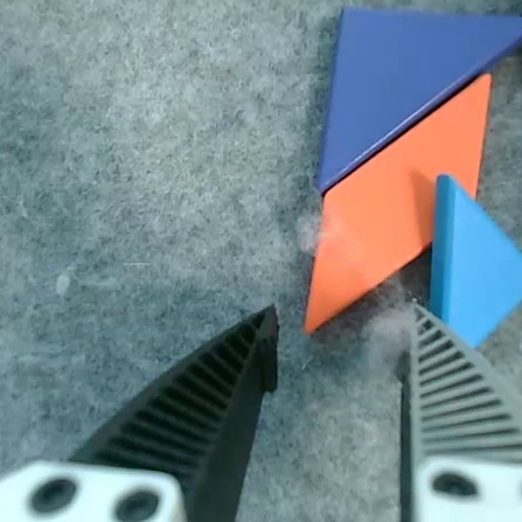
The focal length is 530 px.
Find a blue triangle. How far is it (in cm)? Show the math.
Location: (403, 61)
Endpoints: (356, 10), (431, 110)
Size in the image = sqrt((431 - 356)^2 + (110 - 10)^2) = 125 px
Actual size ≈ 3.2 cm
Depth = focal length * actual size / size in the image = 530 * 3.2 / 125 = 13.6 cm
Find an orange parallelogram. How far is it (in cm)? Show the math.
Location: (377, 213)
Endpoints: (367, 162), (429, 244)
Size in the image = sqrt((429 - 367)^2 + (244 - 162)^2) = 103 px
Actual size ≈ 2.4 cm
Depth = focal length * actual size / size in the image = 530 * 2.4 / 103 = 12.3 cm
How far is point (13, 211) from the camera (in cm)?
15.4
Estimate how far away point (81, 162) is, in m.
0.15
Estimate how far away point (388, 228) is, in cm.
12.4
